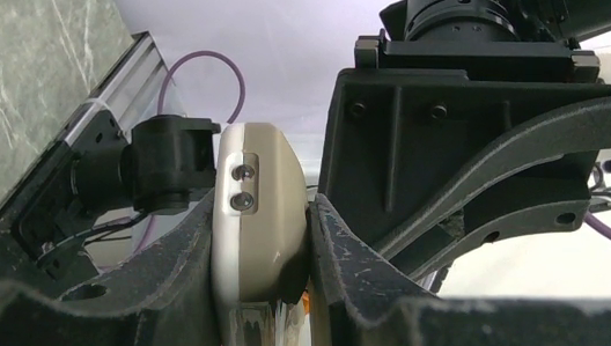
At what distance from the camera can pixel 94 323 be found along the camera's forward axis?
44 mm

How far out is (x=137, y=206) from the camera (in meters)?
0.458

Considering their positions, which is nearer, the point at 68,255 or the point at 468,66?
the point at 468,66

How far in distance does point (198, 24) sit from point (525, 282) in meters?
0.895

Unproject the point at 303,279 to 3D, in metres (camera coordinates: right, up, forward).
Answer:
(0.000, -0.024, 0.117)

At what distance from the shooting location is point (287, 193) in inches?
4.50

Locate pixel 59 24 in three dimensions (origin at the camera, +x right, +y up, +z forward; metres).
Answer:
(-0.263, 0.158, 0.516)

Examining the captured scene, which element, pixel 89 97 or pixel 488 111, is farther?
pixel 89 97

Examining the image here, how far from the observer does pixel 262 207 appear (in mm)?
109

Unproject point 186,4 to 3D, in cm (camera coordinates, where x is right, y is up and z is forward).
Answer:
(-16.4, 23.3, 67.1)

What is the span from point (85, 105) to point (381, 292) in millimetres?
530

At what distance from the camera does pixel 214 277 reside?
103mm

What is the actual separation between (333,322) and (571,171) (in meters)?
0.176

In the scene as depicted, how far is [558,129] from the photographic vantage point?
0.556 ft

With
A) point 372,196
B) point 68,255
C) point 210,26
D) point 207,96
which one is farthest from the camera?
point 207,96

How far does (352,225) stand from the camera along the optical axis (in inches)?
6.40

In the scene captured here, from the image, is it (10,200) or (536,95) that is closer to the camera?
(536,95)

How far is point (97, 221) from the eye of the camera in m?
0.516

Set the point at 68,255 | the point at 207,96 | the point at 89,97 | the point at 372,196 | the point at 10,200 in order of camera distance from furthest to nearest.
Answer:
1. the point at 207,96
2. the point at 89,97
3. the point at 68,255
4. the point at 10,200
5. the point at 372,196

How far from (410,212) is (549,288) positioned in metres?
1.117

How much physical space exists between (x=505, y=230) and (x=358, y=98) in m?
0.082

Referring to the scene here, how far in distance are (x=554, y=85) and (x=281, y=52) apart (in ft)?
1.876

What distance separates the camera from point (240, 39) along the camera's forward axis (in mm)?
702
